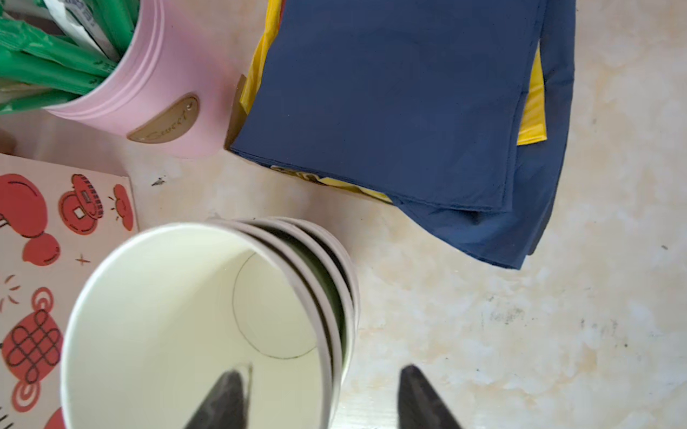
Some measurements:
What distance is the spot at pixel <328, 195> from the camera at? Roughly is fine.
Approximately 13 inches.
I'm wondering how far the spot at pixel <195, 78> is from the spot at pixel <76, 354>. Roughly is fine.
About 7 inches, straight-line.
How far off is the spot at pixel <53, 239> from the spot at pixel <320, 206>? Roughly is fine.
About 8 inches.
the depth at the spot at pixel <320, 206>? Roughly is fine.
Its depth is about 13 inches.
